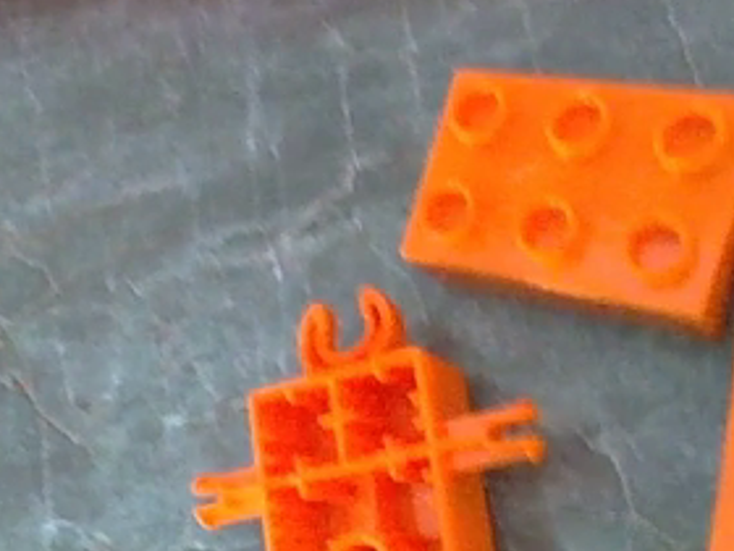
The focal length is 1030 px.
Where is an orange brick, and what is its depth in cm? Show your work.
Location: (591, 192)
Endpoints: (567, 298), (616, 85)
Size in the image = sqrt((616 - 567)^2 + (298 - 85)^2) = 219 px
Physical size: about 3.2 cm
Depth = focal length * physical size / size in the image = 1030 * 3.2 / 219 = 15.1 cm
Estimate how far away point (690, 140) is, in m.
0.144
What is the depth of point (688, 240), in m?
0.139
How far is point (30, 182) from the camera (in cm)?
24.2
